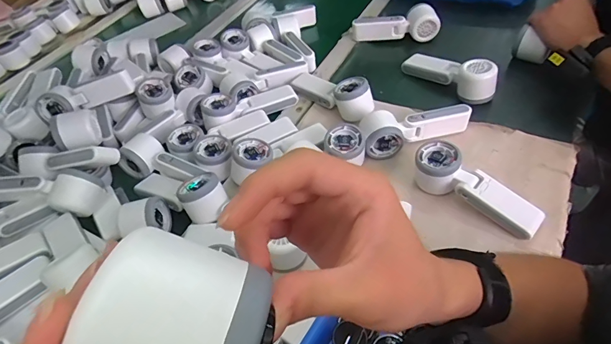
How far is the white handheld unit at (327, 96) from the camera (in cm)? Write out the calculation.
Edge pixels: (291, 86), (371, 92)
Real span ≈ 14.1 cm
Span in pixels = sqrt((371 - 291)^2 + (92 - 86)^2) = 80 px
Focal length ≈ 380 px
Distance from the camera = focal length * real span / span in pixels = 380 * 14.1 / 80 = 67.0 cm
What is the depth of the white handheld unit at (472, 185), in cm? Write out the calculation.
Edge pixels: (415, 154), (544, 219)
Real span ≈ 19.1 cm
Span in pixels = sqrt((544 - 415)^2 + (219 - 154)^2) = 144 px
Distance from the camera = focal length * real span / span in pixels = 380 * 19.1 / 144 = 50.4 cm
